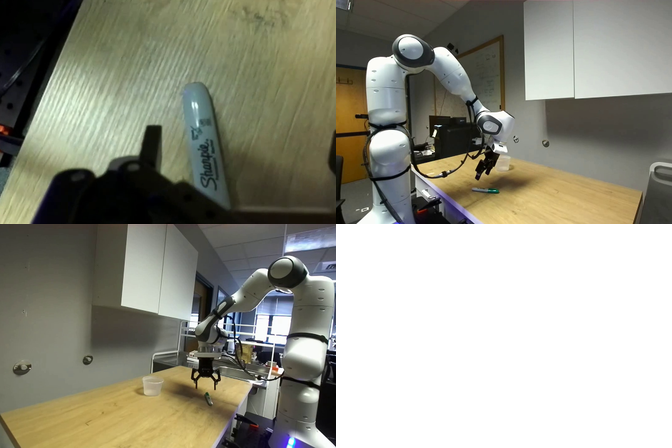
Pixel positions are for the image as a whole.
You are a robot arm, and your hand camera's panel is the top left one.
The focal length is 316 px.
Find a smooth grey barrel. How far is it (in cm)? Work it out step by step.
Position in the image: (207, 147)
Endpoints: (188, 149), (219, 144)
Apparent size = sqrt((219 - 188)**2 + (149 - 144)**2) = 31 px
Physical size ~ 2.1 cm
Depth = focal length * physical size / apparent size = 316 * 2.1 / 31 = 21.4 cm
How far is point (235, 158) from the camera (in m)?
0.222
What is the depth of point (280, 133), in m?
0.219
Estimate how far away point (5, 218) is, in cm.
23.7
